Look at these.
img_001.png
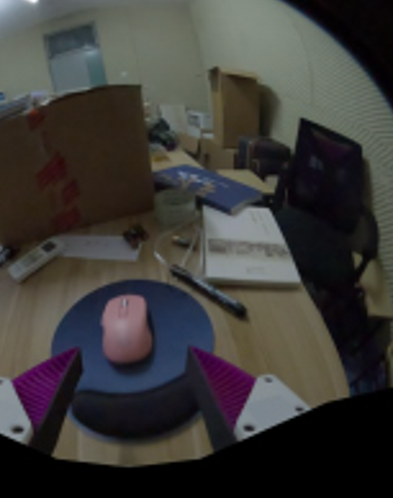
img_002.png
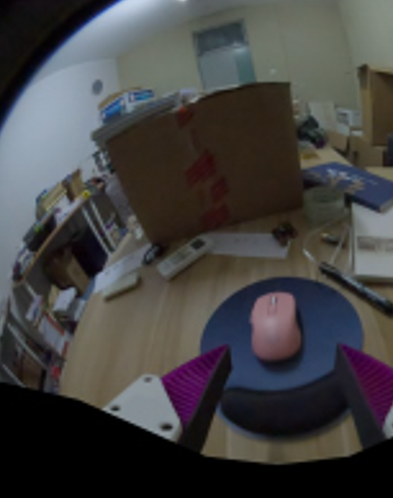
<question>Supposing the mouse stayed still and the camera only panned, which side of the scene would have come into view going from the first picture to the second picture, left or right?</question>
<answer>left</answer>
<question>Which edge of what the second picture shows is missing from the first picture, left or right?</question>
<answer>left</answer>
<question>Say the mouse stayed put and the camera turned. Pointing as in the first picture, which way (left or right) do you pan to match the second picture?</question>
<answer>left</answer>
